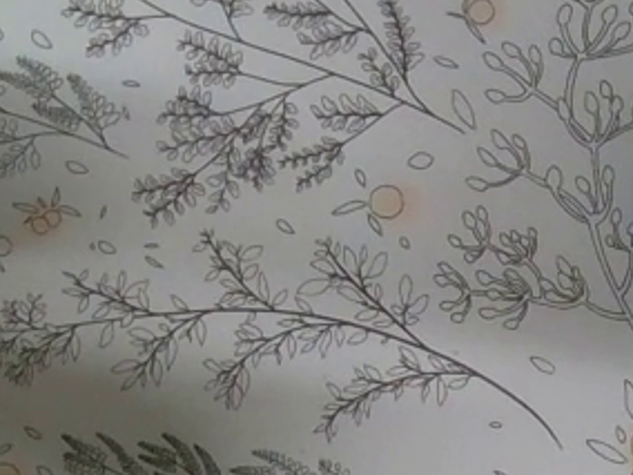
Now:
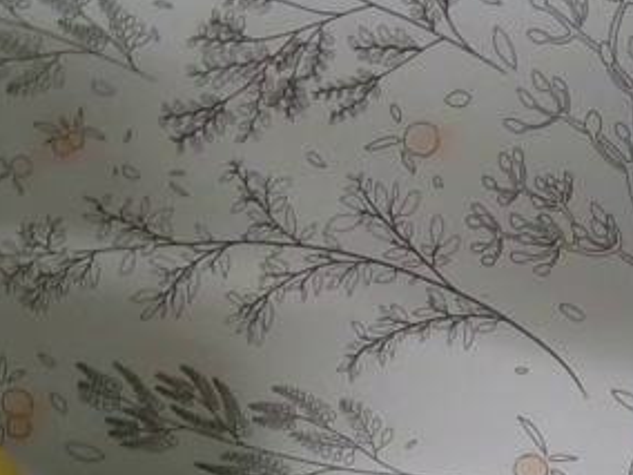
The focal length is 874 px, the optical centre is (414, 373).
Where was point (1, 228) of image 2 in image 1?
out of view
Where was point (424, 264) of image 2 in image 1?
[395, 323]
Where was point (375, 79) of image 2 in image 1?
[339, 145]
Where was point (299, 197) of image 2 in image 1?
[270, 263]
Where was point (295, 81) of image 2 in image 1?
[261, 151]
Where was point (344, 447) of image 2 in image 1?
out of view
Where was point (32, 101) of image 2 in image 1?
[10, 183]
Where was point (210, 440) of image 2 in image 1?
out of view
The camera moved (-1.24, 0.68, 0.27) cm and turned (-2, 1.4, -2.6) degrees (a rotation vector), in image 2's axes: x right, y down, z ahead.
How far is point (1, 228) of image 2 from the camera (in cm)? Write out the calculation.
In image 1: out of view, so can't triangulate
Depth by eye ~ 23.5 cm
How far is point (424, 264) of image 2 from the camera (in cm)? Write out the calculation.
In image 1: (395, 323)
Lens distortion: small
With the camera's turn undone = (395, 323) rotated by (2, -1.4, 2.6) degrees = (377, 291)
Shift in x = 377 - 424 = -47 px
Pixels from centre = 377 - 414 = -37 px
Depth = (focal length * move right - pixels from centre * move ahead) / shift = (874 * (-1.24) - (-37) * 0.27) / (-47) = (-1083.76 - (-9.99)) / (-47) = -1073.77 / (-47) = 22.8 cm
